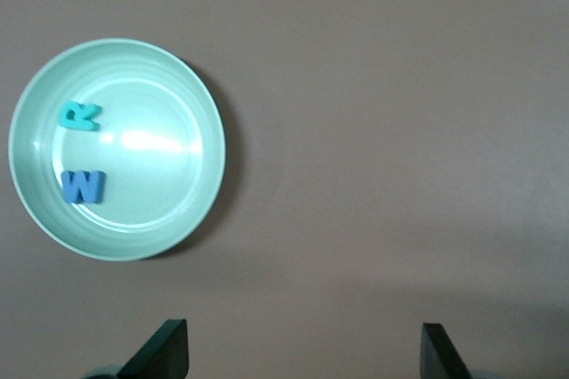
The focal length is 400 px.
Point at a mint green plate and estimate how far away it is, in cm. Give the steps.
Pixel: (157, 142)
Opposite edges: (117, 39), (117, 259)
Apparent size = 259 - 39 = 220 px
True size ≈ 19.9 cm
Distance from the camera = focal length · true size / apparent size = 400 · 19.9 / 220 = 36.2 cm
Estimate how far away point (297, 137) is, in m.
0.375
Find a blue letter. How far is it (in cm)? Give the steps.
Pixel: (83, 185)
Opposite edges: (62, 186), (102, 186)
Apparent size = 102 - 62 = 40 px
True size ≈ 3.9 cm
Distance from the camera = focal length · true size / apparent size = 400 · 3.9 / 40 = 39.0 cm
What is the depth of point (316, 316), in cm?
37.8
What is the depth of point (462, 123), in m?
0.371
